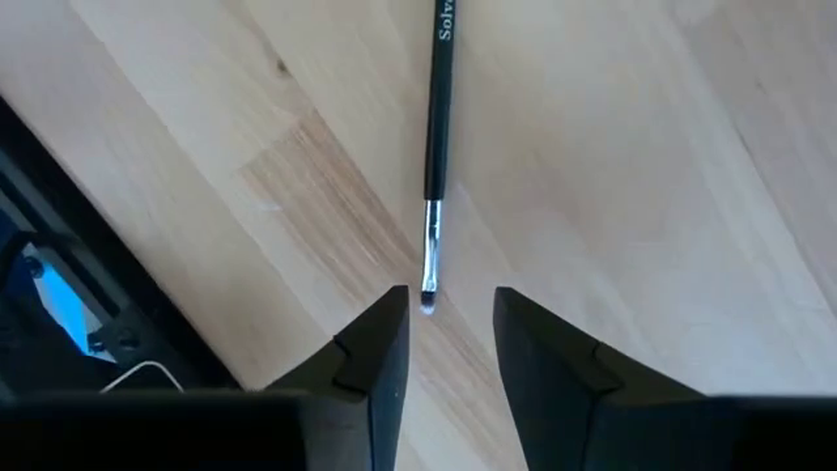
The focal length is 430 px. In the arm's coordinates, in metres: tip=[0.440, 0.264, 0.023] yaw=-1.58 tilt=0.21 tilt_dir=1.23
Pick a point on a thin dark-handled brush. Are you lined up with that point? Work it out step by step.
Thin dark-handled brush: pixel (432, 220)
Where the gripper would land: (467, 263)
Gap right in the picture ≈ -0.011 m
Gap up in the picture ≈ 0.015 m
Picture right, in the arm's axes = (cos(yaw), sin(yaw)) = (cos(-1.58), sin(-1.58)) = (-0.009, -1.000)
Picture up, in the arm's axes = (-sin(yaw), cos(yaw)) = (1.000, -0.009)
Move = gap right × picture right + gap up × picture up = -0.011 × (-0.009, -1.000) + 0.015 × (1.000, -0.009) = (0.015, 0.011) m
New position = tip + move = (0.440, 0.264) + (0.015, 0.011) = (0.455, 0.275) m
Length of the move = √(0.015² + 0.011²) = 0.019 m
Lined up (within 0.02 m)? 0.019 < 0.02, so yes
